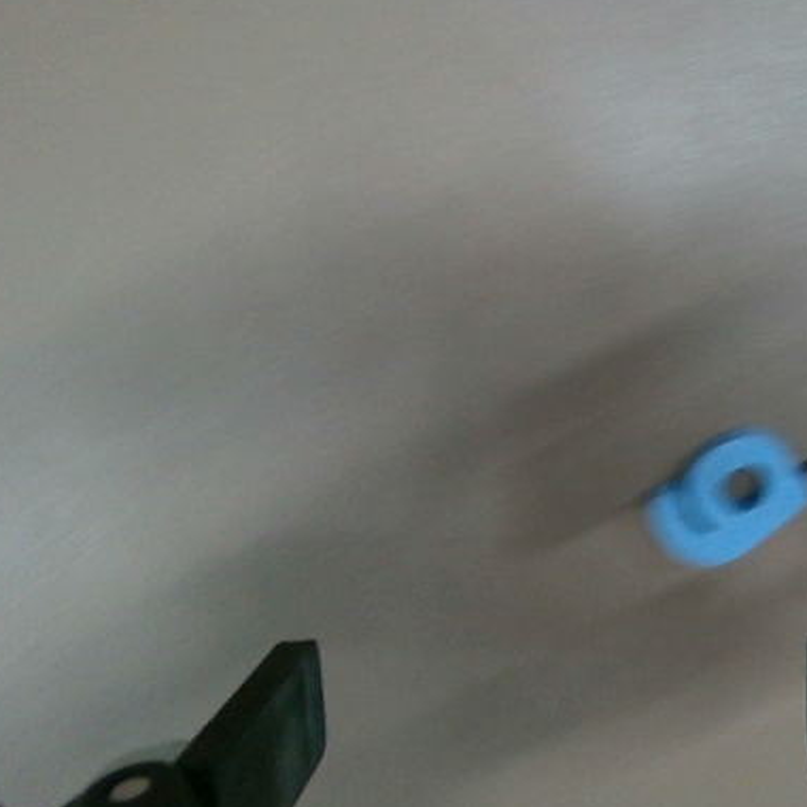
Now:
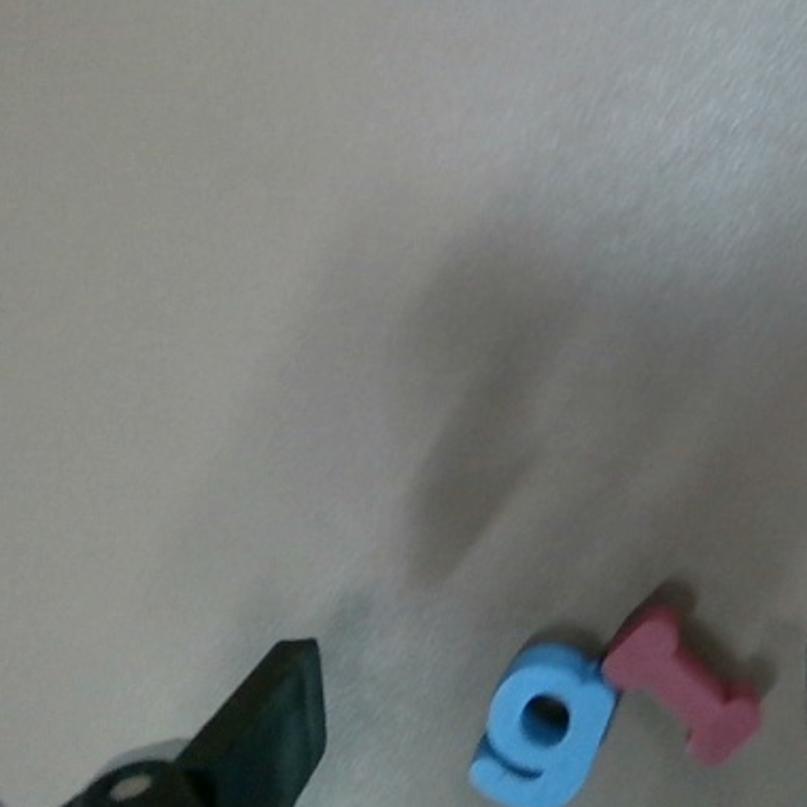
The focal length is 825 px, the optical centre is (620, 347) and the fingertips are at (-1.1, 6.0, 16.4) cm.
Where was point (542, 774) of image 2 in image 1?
[717, 530]
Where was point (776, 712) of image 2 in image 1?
out of view
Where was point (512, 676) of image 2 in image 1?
[726, 444]
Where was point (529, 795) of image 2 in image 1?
[696, 543]
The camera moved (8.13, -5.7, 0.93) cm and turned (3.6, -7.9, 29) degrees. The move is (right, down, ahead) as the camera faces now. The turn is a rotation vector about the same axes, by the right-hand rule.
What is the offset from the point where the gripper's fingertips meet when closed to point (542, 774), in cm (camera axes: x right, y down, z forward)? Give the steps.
Match in image 1: (717, 530)
Lens distortion: small
With the camera's turn undone = (717, 530) rotated by (-3.6, 7.9, -29) degrees = (927, 487)
Shift in x = 927 − 542 = 385 px
Pixels from centre = 927 − 620 = 307 px
Depth = (focal length × move right − pixels from centre × move ahead) / shift = (825 × 8.13 − 307 × 0.93) / 385 = (6707.25 − 285.51) / 385 = 6421.74 / 385 = 16.7 cm
Right of the camera = (x − centre x) × depth / focal length = (542 − 620) × 16.7 / 825 = -1.6 cm
Down from the camera = (y − centre y) × depth / focal length = (774 − 347) × 16.7 / 825 = 8.6 cm
From the fingertips = (right, down, depth) − fingertips = (-1.6, 8.6, 16.7) − (-1.1, 6.0, 16.4) = (-0.5, 2.6, 0.3) cm
Is that point where the fingertips would close? no
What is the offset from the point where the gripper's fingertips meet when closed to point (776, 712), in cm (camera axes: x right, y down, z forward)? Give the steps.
Match in image 1: out of view, so can't triangulate
Depth ≈ 17.2 cm
Right of the camera = (x − centre x) × depth / focal length = (776 − 620) × 17.2 / 825 = 3.3 cm
Down from the camera = (y − centre y) × depth / focal length = (712 − 347) × 17.2 / 825 = 7.6 cm
From the fingertips = (right, down, depth) − fingertips = (3.3, 7.6, 17.2) − (-1.1, 6.0, 16.4) = (4.4, 1.6, 0.8) cm
Is that point where the fingertips would close? no
